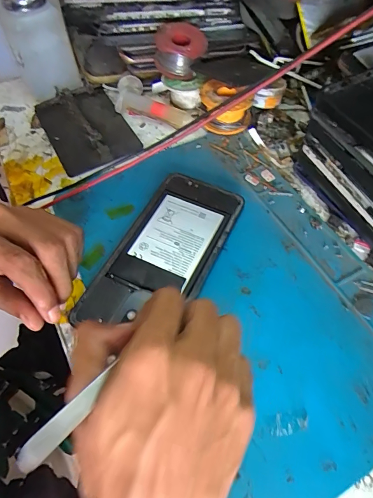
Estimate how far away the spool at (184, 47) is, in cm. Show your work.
Edges: (181, 22), (181, 79)
Real size: about 6.1 cm
Size in the image = 79 - 22 = 57 px
Focal length: about 360 px
Depth = focal length * real size / size in the image = 360 * 6.1 / 57 = 38.5 cm
